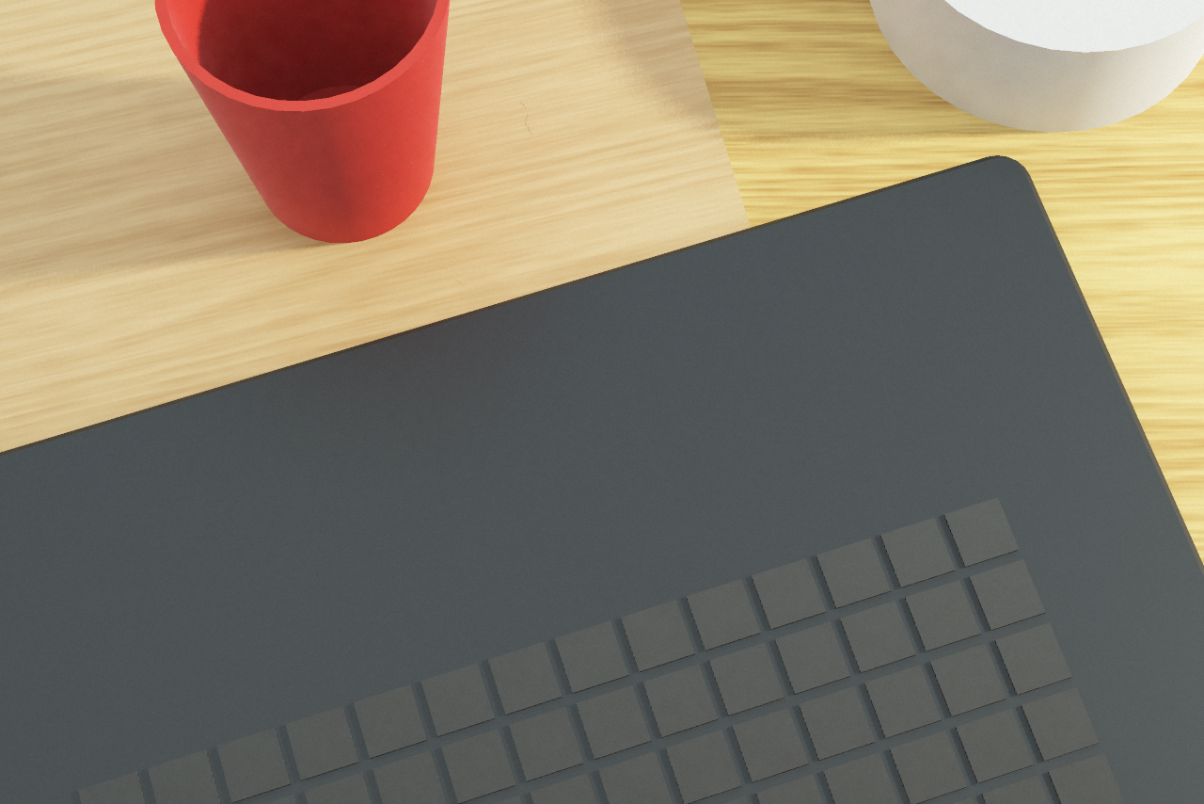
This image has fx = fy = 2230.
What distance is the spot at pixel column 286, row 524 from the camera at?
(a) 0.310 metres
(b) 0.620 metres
b
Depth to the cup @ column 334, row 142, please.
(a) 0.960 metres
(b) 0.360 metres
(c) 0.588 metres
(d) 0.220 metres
c
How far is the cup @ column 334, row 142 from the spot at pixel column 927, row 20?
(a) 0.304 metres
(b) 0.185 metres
b
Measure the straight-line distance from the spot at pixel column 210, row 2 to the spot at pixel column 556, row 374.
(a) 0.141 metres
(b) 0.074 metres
a
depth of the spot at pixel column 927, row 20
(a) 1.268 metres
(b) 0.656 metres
b
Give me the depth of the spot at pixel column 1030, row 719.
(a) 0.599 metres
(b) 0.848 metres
a
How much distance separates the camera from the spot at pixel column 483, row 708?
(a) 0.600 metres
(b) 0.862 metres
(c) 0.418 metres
a
